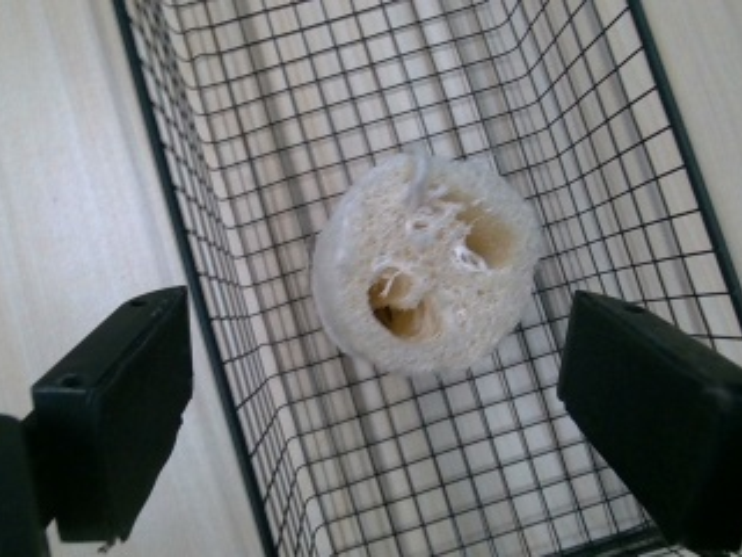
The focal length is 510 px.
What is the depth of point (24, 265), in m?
0.220
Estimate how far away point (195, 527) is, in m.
0.212
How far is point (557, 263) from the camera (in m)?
0.218
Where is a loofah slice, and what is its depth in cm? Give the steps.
Pixel: (425, 279)
Edge pixels: (421, 375), (430, 157)
Span in pixels = √((430 − 421)² + (375 − 157)²) = 218 px
True span ≈ 5.9 cm
Distance from the camera = focal length × true span / span in pixels = 510 × 5.9 / 218 = 13.8 cm
